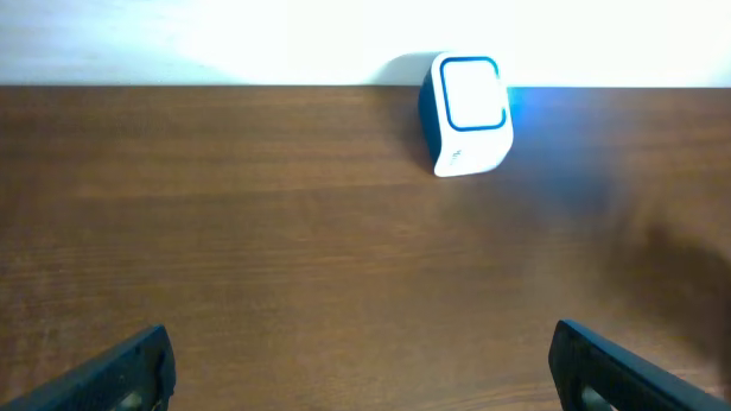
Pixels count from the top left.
As for the surface at column 521, row 82 and the surface at column 109, row 158, the farther away is the surface at column 521, row 82.
The photo places the surface at column 654, row 197 at a depth of 53 cm.
The z-distance from the camera to the surface at column 514, row 398 is 39 cm.
